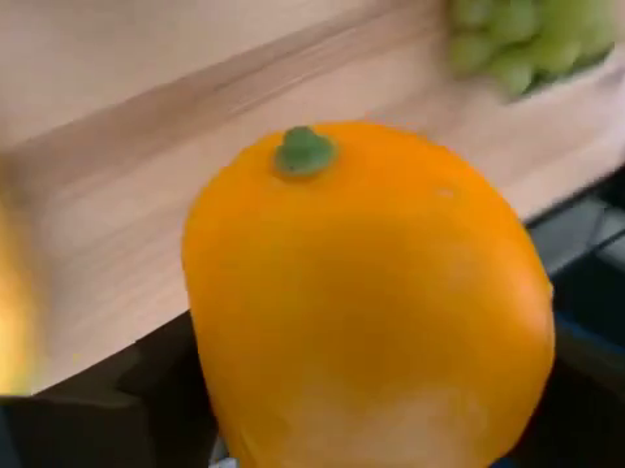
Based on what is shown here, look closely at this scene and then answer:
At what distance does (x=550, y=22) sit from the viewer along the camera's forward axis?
6.40 inches

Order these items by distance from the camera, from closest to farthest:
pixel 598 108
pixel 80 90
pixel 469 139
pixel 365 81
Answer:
pixel 80 90 → pixel 365 81 → pixel 469 139 → pixel 598 108

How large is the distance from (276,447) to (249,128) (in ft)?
0.452

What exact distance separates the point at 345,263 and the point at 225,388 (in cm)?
2.7

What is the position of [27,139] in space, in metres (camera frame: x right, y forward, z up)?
(-0.096, 0.140, 0.032)

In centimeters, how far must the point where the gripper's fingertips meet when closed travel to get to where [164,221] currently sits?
10.3

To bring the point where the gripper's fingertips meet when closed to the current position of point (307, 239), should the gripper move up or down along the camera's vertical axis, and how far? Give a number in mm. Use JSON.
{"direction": "up", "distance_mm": 19}

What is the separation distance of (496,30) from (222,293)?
0.166 meters

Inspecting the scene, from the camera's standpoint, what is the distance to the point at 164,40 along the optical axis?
144mm

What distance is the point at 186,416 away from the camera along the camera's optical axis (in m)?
0.077

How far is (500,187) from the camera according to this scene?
0.278 meters

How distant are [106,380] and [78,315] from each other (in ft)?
0.469

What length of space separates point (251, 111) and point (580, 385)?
14.6cm

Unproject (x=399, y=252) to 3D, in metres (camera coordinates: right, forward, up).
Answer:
(0.012, 0.059, -0.003)

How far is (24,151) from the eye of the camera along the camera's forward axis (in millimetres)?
141

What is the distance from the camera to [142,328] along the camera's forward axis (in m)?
0.204

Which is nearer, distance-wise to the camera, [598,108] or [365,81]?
[365,81]

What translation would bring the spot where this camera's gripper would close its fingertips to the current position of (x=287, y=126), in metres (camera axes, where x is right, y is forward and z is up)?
(-0.019, 0.073, 0.067)

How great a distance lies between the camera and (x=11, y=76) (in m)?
0.129

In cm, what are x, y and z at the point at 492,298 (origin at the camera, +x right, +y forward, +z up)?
(2.5, 6.0, -0.9)

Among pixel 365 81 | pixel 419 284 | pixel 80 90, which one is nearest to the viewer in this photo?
pixel 419 284

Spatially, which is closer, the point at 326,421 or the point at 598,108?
the point at 326,421

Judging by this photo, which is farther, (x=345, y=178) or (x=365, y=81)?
(x=365, y=81)

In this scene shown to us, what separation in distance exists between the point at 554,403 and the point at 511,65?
15.2 centimetres

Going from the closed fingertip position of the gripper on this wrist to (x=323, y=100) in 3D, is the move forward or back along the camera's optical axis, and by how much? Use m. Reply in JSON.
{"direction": "forward", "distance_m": 0.075}

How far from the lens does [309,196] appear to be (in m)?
0.064

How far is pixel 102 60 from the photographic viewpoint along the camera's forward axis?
138 mm
